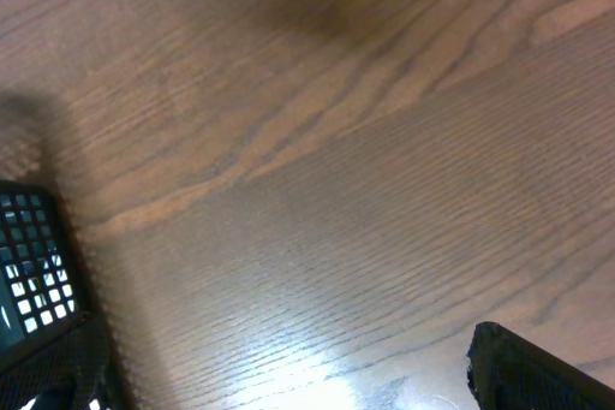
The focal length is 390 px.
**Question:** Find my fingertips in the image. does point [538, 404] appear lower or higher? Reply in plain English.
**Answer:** Point [538, 404] is lower in the image.

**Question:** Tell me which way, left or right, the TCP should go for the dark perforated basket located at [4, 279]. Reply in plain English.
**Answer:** Relative to the end effector, the dark perforated basket located at [4, 279] falls on the left.

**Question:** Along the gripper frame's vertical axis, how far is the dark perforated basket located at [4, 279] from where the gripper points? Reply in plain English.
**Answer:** For the arm to point straight at the dark perforated basket located at [4, 279], its up/down shift in the gripper frame is 0.069 m down.

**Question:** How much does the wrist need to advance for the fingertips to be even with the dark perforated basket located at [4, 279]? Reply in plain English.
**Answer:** Measured along the approach axis, the fingertips are short of the dark perforated basket located at [4, 279] by 0.124 m.

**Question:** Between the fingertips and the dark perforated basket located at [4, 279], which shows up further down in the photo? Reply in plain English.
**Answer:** In the photo, the fingertips appear further down.

